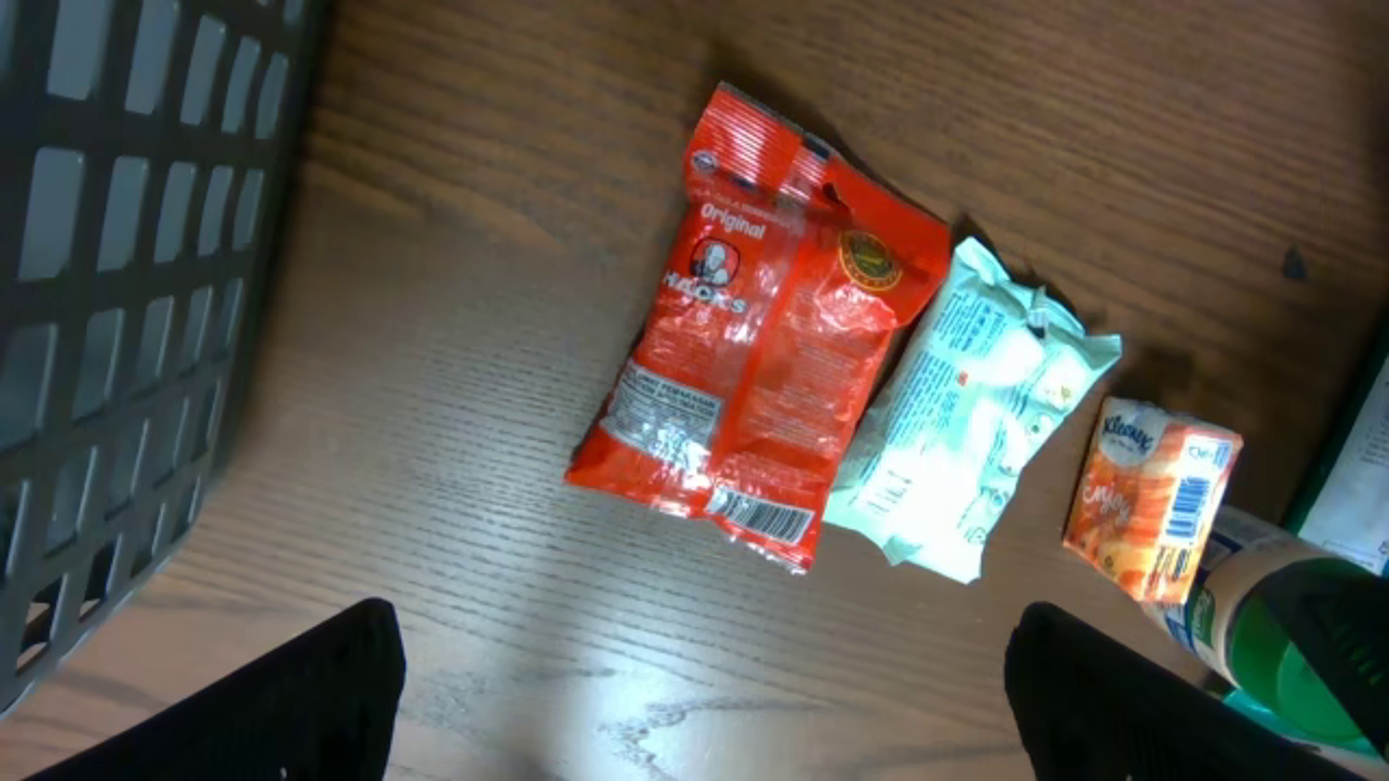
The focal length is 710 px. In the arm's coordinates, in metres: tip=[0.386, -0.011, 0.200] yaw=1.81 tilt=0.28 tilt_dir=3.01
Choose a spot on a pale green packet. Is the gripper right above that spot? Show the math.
Pale green packet: at (1001, 369)
Going straight down, the gripper lands at: (648, 389)
Offset right in the image ≈ 0.142 m
Offset up in the image ≈ 0.007 m
Image right, in the arm's axes = (cos(yaw), sin(yaw)) = (cos(1.81), sin(1.81)) = (-0.237, 0.972)
Image up, in the arm's axes = (-sin(yaw), cos(yaw)) = (-0.972, -0.237)
Move = offset right · image right + offset up · image up = 0.142 · (-0.237, 0.972) + 0.007 · (-0.972, -0.237) = (-0.040, 0.136) m
Goal = tip + move = (0.386, -0.011) + (-0.040, 0.136) = (0.346, 0.125) m
Length of the move = √((-0.040)² + 0.136²) = 0.142 m
Lined up (within 0.02 m)? 0.142 ≥ 0.02, so no
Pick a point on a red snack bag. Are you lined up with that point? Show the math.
Red snack bag: at (808, 263)
Going straight down, the gripper lands at: (648, 389)
Offset right in the image ≈ 0.059 m
Offset up in the image ≈ 0.048 m
Image right, in the arm's axes = (cos(yaw), sin(yaw)) = (cos(1.81), sin(1.81)) = (-0.237, 0.972)
Image up, in the arm's axes = (-sin(yaw), cos(yaw)) = (-0.972, -0.237)
Move = offset right · image right + offset up · image up = 0.059 · (-0.237, 0.972) + 0.048 · (-0.972, -0.237) = (-0.061, 0.046) m
Goal = tip + move = (0.386, -0.011) + (-0.061, 0.046) = (0.325, 0.035) m
Length of the move = √((-0.061)² + 0.046²) = 0.076 m
Lined up (within 0.02 m)? 0.076 ≥ 0.02, so no
